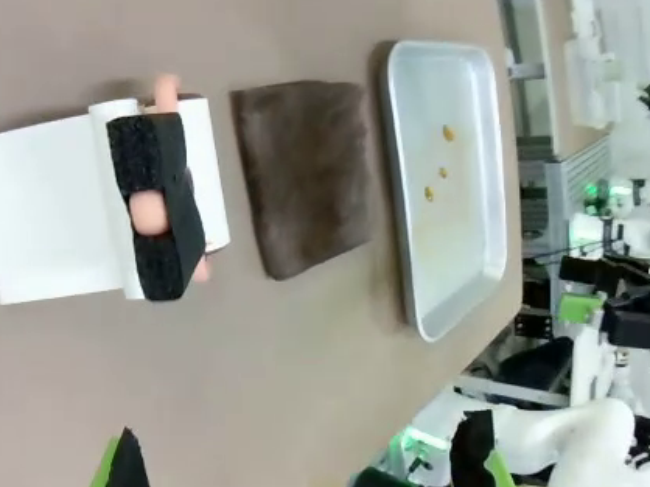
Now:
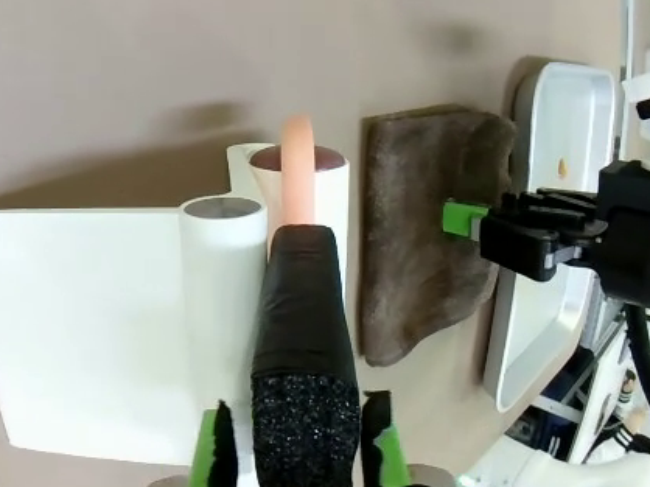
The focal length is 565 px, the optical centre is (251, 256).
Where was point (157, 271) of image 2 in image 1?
[80, 150]
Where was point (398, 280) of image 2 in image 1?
[283, 210]
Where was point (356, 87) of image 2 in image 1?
[223, 69]
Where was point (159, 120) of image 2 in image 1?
[84, 92]
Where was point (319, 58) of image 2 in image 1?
[190, 50]
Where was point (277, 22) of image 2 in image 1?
[156, 29]
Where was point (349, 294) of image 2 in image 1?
[246, 220]
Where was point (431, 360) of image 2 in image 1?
[342, 288]
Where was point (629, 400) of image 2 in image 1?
[620, 384]
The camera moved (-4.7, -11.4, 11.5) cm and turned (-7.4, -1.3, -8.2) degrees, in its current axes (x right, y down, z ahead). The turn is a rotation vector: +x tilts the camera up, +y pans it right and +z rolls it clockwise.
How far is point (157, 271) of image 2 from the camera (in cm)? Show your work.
Same point in image 1: (80, 150)
Lens distortion: too large to triangulate
Estimated depth ≈ 17.7 cm
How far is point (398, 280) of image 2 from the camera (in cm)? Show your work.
Same point in image 1: (283, 210)
Lens distortion: small
With the camera's turn undone = (283, 210) rotated by (7.4, 1.3, 8.2) degrees = (308, 142)
Parallax in y = 142 - 280 = -138 px
Pixels from centre = 142 - 256 = -114 px
Depth = (focal length × move down - pixels from centre × move ahead) / parallax = (565 × (-11.4) - (-114) × 11.5) / (-138) = (-6441 - (-1311)) / (-138) = -5130 / (-138) = 37.2 cm
